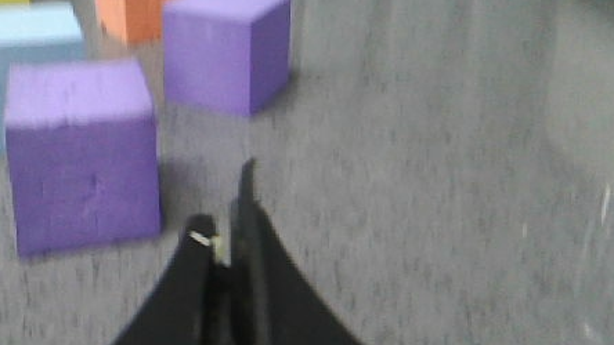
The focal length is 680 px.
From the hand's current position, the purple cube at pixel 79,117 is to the left.
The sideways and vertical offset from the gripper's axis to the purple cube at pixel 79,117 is 5.7 centimeters to the left and 3.7 centimeters down.
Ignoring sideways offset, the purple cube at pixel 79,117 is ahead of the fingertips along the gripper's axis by 14.5 centimeters.
